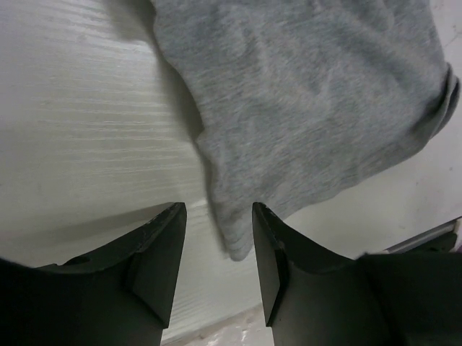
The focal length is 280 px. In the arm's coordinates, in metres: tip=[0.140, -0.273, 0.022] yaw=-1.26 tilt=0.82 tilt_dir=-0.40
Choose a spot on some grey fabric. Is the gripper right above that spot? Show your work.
Grey fabric: pixel (316, 93)
Going straight down, the gripper lands at: (202, 199)
Error right in the image ≈ 0.073 m
Error up in the image ≈ 0.058 m
Image right, in the arm's axes = (cos(yaw), sin(yaw)) = (cos(-1.26), sin(-1.26)) = (0.306, -0.952)
Image up, in the arm's axes = (-sin(yaw), cos(yaw)) = (0.952, 0.306)
Move = error right × image right + error up × image up = 0.073 × (0.306, -0.952) + 0.058 × (0.952, 0.306) = (0.078, -0.052) m
New position = tip + move = (0.140, -0.273) + (0.078, -0.052) = (0.218, -0.325) m
Length of the move = √(0.078² + (-0.052)²) = 0.094 m
Lined up (within 0.02 m)? 0.094 ≥ 0.02, so no
